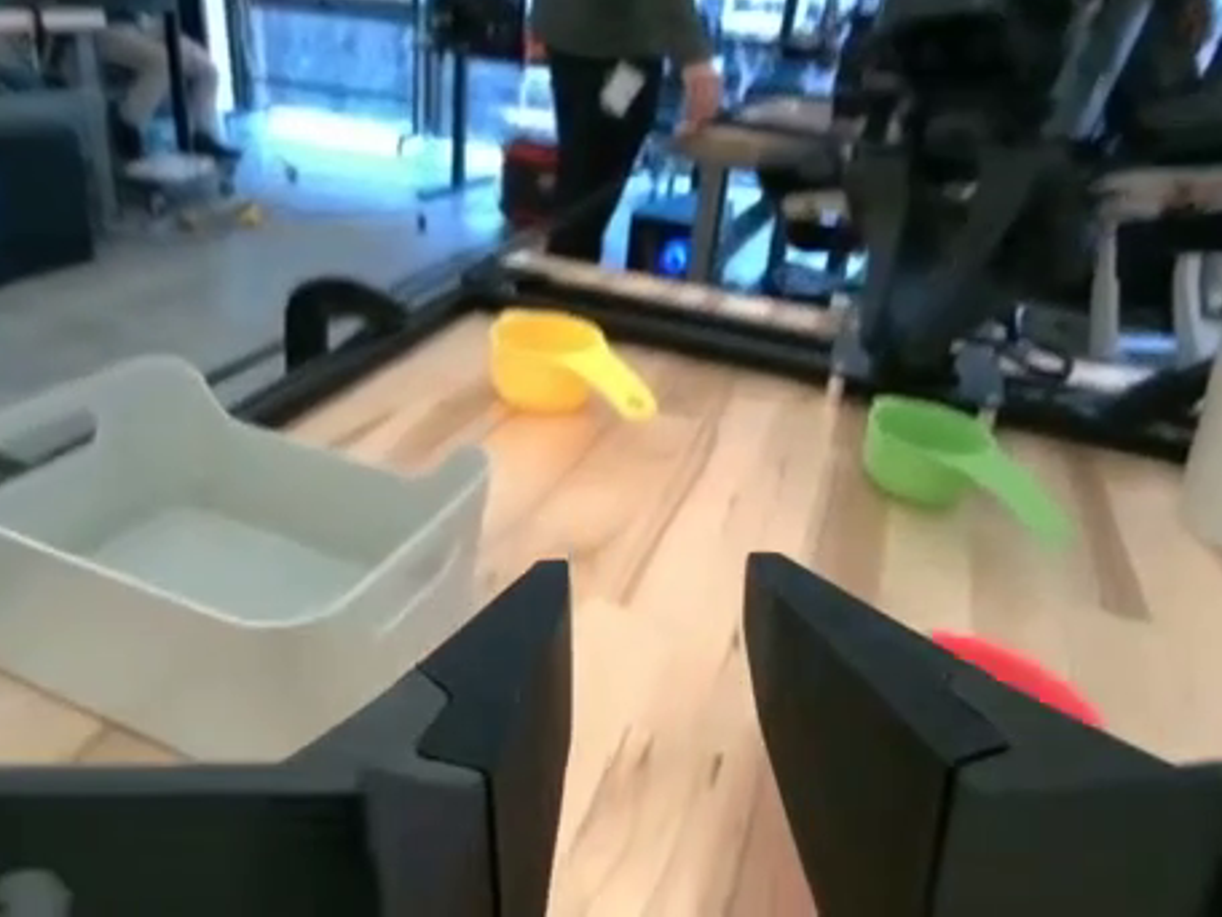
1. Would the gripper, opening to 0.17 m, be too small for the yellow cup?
no
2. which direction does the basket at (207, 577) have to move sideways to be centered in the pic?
right
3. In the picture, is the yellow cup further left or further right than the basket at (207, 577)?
right
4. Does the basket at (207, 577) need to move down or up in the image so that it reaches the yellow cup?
up
